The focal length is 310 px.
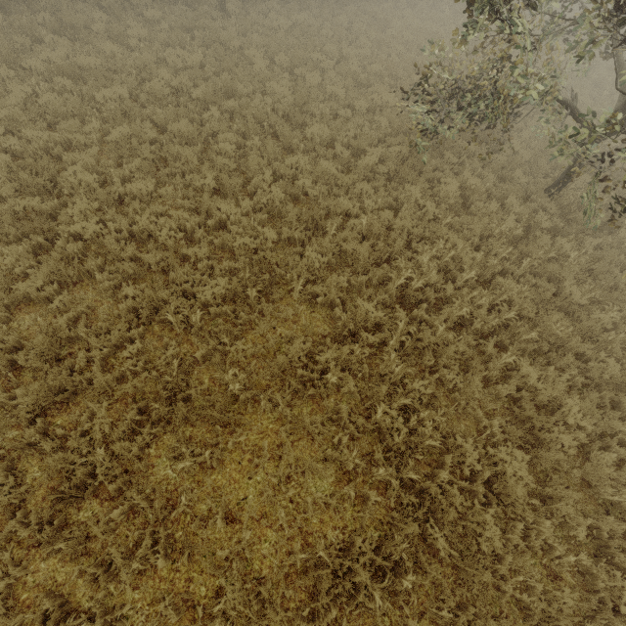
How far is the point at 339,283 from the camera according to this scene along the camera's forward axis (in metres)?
6.80

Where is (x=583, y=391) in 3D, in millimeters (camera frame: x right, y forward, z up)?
(5532, 6402, -1611)

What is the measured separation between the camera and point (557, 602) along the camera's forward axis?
453 centimetres

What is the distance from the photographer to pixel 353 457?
4.75 meters

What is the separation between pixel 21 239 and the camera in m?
6.36

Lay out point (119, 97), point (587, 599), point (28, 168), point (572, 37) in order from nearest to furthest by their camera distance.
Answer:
point (587, 599)
point (28, 168)
point (119, 97)
point (572, 37)

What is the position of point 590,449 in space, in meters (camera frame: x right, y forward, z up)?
(5.18, 5.84, -2.55)

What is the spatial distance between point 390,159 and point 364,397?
7.38 m

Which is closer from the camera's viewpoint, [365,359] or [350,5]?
[365,359]

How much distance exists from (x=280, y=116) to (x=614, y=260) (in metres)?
10.6

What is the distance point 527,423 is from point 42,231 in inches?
393

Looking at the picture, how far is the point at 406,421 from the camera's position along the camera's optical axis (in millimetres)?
5457

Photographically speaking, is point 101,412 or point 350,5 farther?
point 350,5

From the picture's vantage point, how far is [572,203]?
30.5 feet

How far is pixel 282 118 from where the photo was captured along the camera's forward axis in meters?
9.54

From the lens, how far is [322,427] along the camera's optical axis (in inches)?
211

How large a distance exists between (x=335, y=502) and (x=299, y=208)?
6426 mm

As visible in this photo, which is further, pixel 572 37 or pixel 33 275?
pixel 572 37

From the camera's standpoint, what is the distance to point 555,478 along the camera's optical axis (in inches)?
216

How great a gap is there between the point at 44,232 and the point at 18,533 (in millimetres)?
5601

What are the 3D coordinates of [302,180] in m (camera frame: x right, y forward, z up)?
(-0.27, 8.12, 3.44)

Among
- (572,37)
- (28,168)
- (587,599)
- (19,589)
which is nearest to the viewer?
(19,589)

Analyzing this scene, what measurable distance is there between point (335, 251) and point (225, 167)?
3.65 meters
